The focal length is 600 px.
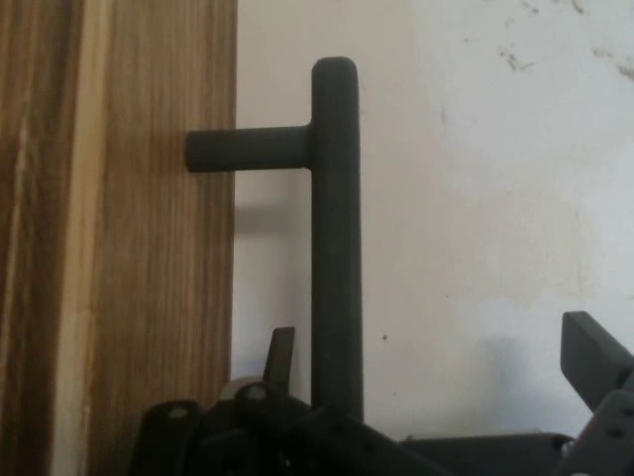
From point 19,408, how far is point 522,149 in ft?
0.661

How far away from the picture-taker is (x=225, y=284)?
238 mm

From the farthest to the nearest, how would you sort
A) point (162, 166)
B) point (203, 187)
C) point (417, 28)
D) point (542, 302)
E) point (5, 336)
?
point (417, 28) → point (542, 302) → point (203, 187) → point (162, 166) → point (5, 336)

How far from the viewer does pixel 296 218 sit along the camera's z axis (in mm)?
254

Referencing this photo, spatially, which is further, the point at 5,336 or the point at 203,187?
the point at 203,187

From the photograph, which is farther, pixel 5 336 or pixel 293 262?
pixel 293 262

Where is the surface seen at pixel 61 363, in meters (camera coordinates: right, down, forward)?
(-0.053, 0.026, 0.126)

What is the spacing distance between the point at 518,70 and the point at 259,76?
0.110 metres

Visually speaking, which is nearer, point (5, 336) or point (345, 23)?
point (5, 336)

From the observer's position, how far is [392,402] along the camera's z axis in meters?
0.235

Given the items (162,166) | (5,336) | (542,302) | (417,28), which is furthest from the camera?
(417,28)

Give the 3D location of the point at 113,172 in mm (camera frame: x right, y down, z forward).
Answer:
(-48, -15, 141)

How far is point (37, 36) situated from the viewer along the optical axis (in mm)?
129

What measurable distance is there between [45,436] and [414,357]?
0.147 meters

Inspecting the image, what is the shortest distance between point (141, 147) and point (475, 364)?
0.150 m

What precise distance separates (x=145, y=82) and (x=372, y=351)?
135mm

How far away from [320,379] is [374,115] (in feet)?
0.416

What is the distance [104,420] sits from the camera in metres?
0.136

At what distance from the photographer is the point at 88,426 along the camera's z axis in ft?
0.419

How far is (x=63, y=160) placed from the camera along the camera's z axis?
0.424 feet

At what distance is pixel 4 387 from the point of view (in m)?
0.121

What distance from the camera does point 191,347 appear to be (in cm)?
19.5

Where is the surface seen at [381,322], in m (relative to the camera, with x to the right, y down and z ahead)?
(0.026, 0.034, 0.241)
